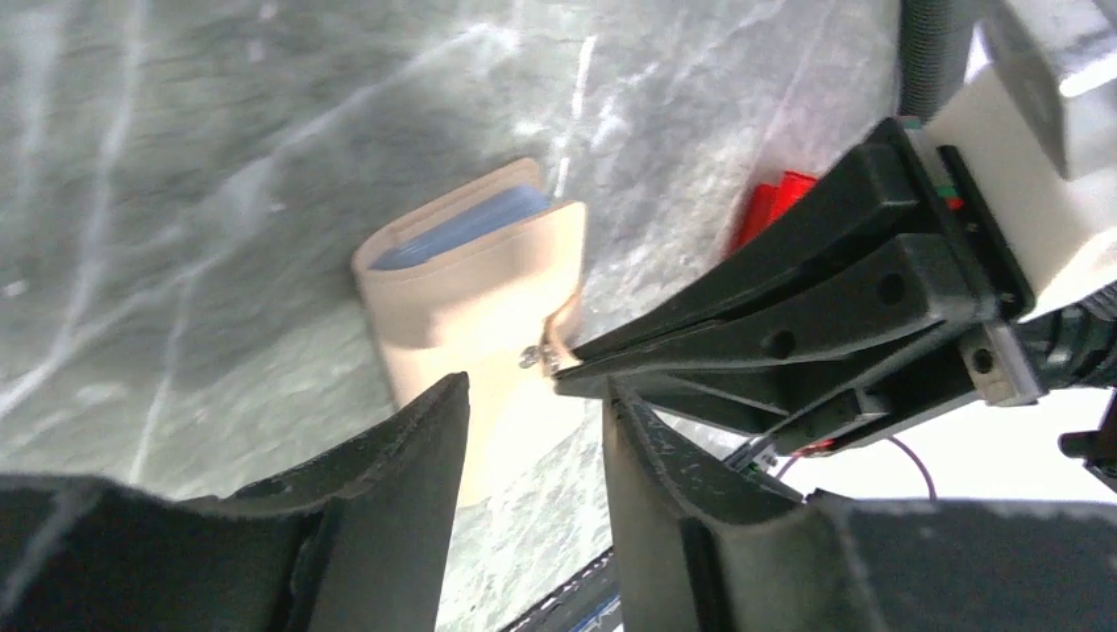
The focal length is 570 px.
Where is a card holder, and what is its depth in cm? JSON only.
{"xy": [466, 273], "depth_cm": 16.5}
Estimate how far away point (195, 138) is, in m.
0.122
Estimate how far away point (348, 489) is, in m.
0.075
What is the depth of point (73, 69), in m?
0.104
